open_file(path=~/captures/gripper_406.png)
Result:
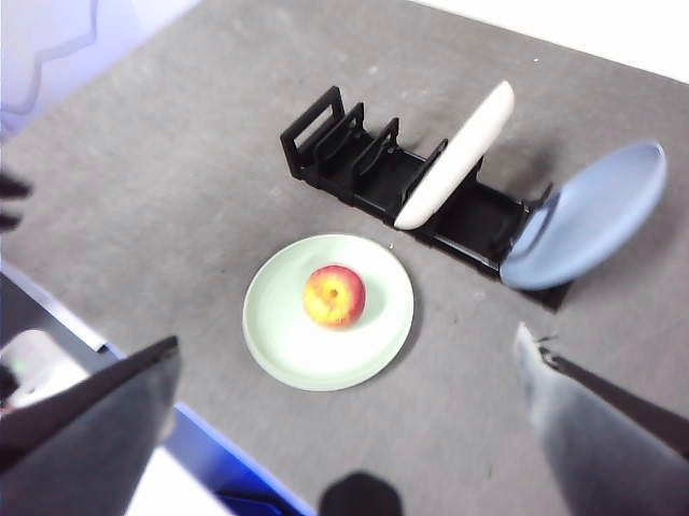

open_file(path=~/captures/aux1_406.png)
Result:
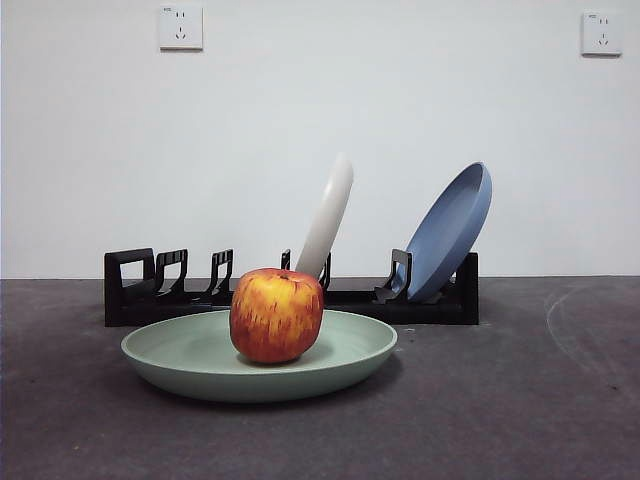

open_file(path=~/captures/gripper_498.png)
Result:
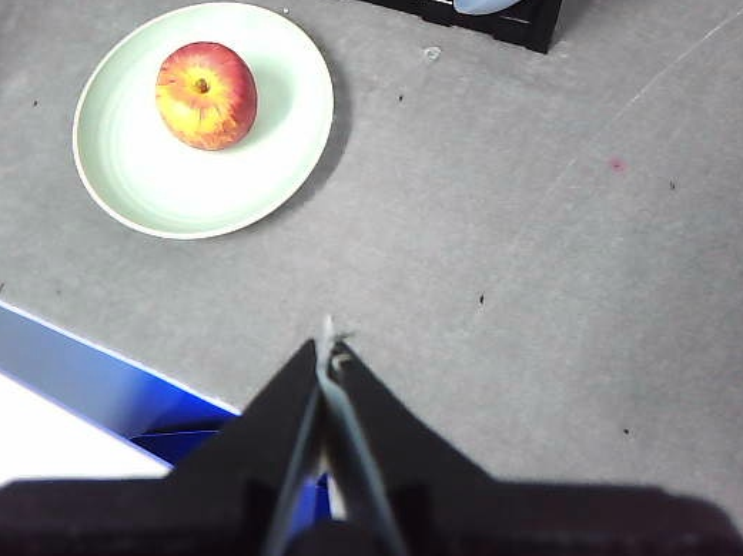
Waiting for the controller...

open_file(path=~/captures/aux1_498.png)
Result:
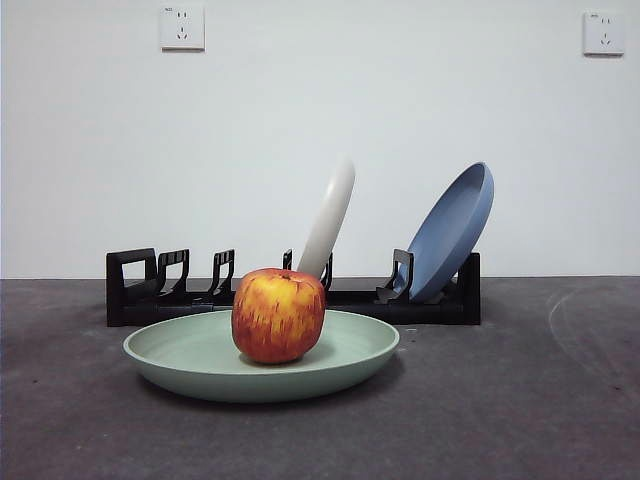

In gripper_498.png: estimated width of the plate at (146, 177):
19.9 centimetres
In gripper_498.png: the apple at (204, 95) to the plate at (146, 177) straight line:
8.8 centimetres
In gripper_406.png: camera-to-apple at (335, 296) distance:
52.8 centimetres
